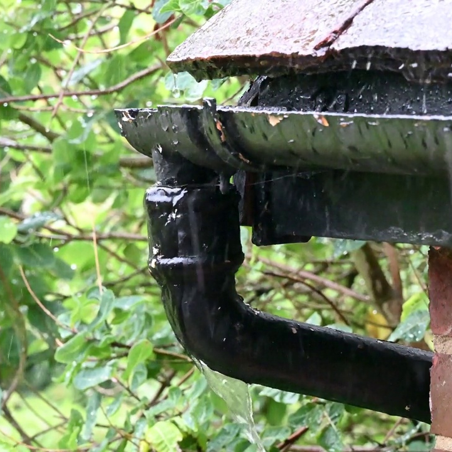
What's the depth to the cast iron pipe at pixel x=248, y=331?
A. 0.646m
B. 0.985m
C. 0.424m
B. 0.985m
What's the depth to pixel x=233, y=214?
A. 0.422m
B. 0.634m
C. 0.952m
C. 0.952m
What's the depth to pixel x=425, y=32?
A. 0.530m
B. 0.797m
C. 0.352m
B. 0.797m
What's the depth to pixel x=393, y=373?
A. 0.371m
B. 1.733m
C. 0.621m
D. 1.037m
D. 1.037m
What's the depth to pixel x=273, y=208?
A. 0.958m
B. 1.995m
A. 0.958m
